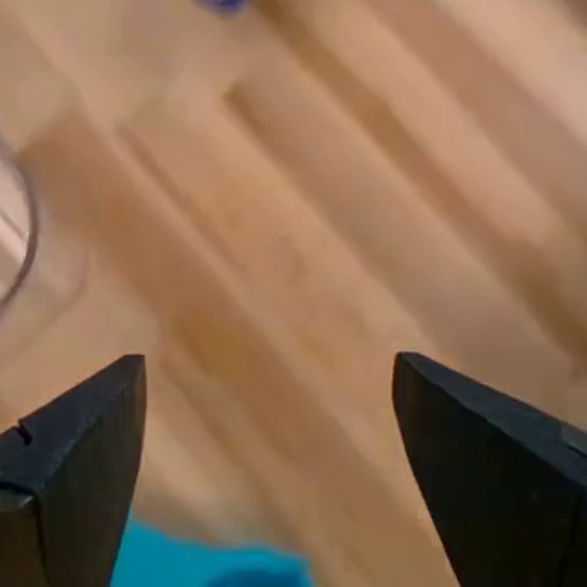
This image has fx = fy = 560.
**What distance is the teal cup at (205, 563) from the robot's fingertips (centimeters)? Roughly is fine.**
15 centimeters

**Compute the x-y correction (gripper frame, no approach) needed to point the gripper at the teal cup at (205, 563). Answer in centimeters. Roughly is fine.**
left 2 centimeters; down 13 centimeters

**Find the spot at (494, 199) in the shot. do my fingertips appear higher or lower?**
lower

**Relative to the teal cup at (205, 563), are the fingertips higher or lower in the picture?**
higher

